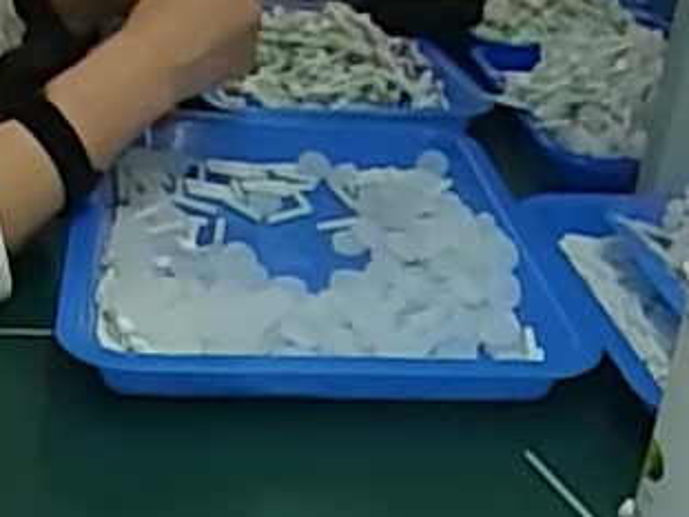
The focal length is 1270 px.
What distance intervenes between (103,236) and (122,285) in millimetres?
37

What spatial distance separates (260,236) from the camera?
772mm

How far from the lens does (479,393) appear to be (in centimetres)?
61.0

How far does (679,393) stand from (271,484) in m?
0.188

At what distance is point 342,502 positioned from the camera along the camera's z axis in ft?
1.865

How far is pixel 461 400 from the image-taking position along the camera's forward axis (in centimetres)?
61.2

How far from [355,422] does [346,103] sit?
0.427 m

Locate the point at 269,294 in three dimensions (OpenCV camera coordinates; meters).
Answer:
(-0.038, 0.018, 0.636)

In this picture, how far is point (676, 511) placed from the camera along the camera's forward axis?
0.495 m

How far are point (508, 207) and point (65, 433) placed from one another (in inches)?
13.36

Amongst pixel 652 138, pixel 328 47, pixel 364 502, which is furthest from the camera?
pixel 328 47

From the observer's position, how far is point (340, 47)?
3.376ft

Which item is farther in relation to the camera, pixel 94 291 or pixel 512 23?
pixel 512 23

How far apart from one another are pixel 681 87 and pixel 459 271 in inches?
9.48

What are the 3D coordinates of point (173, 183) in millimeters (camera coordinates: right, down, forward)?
(-110, -48, 819)

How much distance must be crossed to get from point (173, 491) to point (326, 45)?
1.803 feet

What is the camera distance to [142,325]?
617mm

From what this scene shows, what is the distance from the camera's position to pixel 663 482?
49.8 cm

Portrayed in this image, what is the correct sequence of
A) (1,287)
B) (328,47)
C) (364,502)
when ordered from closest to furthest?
(364,502) < (1,287) < (328,47)

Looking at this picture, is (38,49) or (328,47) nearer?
(38,49)

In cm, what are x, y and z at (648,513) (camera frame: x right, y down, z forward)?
(12.3, 10.3, 51.0)

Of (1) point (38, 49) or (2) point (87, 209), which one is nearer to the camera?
(2) point (87, 209)

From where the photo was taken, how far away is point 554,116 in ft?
2.965
